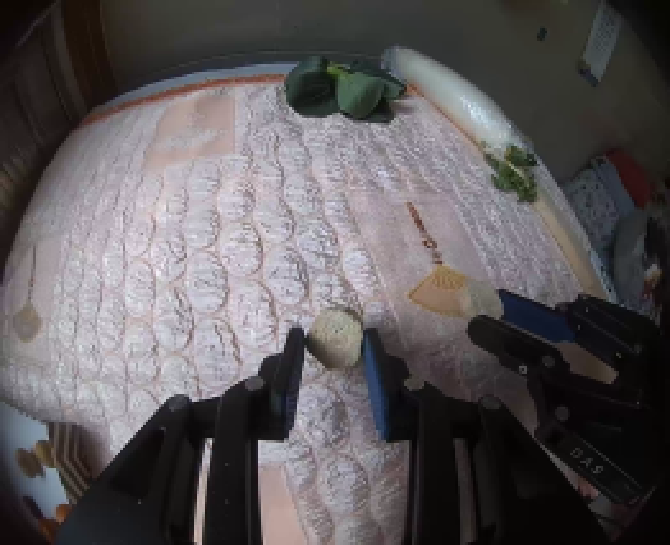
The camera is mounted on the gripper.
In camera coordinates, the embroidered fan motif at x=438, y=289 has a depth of 17.9 centimeters.
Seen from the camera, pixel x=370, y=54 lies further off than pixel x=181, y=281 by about 25.7 centimeters.
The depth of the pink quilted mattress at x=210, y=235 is 16.9 centimeters.
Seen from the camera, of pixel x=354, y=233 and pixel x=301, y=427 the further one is pixel x=354, y=233.
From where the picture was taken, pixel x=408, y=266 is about 18.5 centimeters away.
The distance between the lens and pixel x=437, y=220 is 21.0 centimeters.
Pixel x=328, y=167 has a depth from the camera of 21.3 centimeters.
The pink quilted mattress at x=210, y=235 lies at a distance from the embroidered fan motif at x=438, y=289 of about 17.1 centimeters.
